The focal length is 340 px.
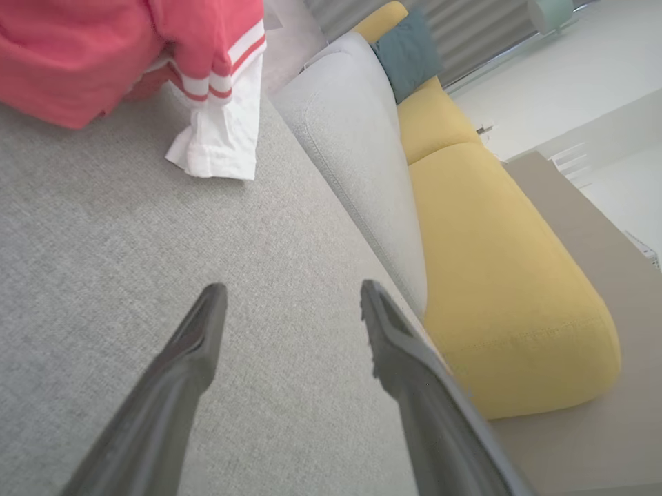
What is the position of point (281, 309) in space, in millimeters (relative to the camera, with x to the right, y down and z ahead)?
(-33, 41, 221)

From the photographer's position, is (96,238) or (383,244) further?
(383,244)

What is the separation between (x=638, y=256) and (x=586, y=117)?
3.326ft

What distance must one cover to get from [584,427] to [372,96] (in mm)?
1133

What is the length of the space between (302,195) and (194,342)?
26.1 cm

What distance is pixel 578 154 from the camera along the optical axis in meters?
1.769

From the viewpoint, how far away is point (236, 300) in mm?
190

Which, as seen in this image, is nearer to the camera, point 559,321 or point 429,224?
point 559,321

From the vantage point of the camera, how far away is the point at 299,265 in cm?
26.3

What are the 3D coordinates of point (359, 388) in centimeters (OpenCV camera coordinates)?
(2.2, 11.1, 26.7)

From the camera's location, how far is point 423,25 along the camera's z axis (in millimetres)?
2446

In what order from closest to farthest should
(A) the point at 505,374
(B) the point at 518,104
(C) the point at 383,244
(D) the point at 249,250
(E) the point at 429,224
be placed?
(D) the point at 249,250 < (C) the point at 383,244 < (A) the point at 505,374 < (E) the point at 429,224 < (B) the point at 518,104

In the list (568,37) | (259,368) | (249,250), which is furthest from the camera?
(568,37)

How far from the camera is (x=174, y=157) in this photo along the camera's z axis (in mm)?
183

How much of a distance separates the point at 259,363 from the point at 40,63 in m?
0.163

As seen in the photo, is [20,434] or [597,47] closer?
[20,434]

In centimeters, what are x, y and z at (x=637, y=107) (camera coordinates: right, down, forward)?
(140.4, -64.5, 166.9)

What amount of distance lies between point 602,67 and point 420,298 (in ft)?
7.184

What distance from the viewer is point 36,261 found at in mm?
112

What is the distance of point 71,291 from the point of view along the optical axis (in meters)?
0.119

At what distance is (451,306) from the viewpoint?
2.803ft

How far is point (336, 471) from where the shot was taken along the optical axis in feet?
0.677

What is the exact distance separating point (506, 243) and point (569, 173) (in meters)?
1.207
